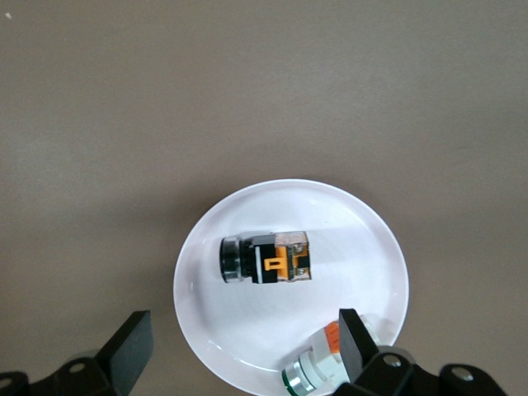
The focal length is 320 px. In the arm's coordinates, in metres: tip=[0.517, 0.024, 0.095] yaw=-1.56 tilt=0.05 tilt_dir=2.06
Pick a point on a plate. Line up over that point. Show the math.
Plate: at (246, 329)
Going straight down, the gripper lands at: (253, 269)
Offset right in the image: about -0.010 m
Offset up in the image: about -0.064 m
Image right, in the arm's axes = (cos(yaw), sin(yaw)) = (cos(-1.56), sin(-1.56)) = (0.011, -1.000)
Image up, in the arm's axes = (-sin(yaw), cos(yaw)) = (1.000, 0.011)
Move = offset right * image right + offset up * image up = -0.010 * (0.011, -1.000) + (-0.064) * (1.000, 0.011) = (-0.064, 0.009) m
Target = tip + move = (0.517, 0.024) + (-0.064, 0.009) = (0.453, 0.033) m
Distance to move = sqrt((-0.064)^2 + 0.009^2) = 0.065 m
Lined up to begin with (within 0.02 m)? 0.065 >= 0.02, so no
